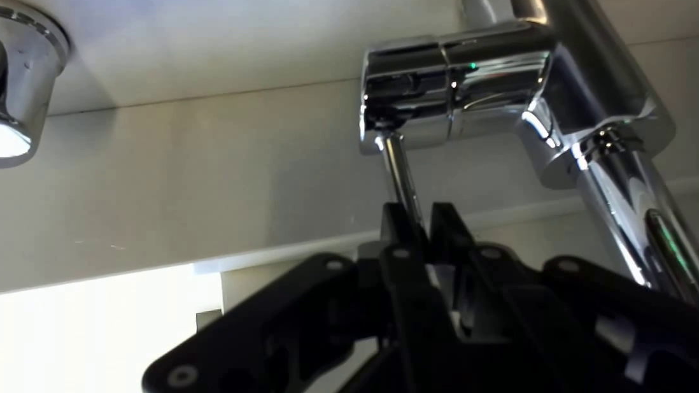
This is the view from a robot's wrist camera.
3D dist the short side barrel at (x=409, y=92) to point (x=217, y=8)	10.2cm
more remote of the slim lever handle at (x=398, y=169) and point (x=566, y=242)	point (x=566, y=242)
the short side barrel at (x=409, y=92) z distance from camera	19.0cm
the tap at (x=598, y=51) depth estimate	19.3cm
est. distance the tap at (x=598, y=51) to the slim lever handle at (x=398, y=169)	9.5cm
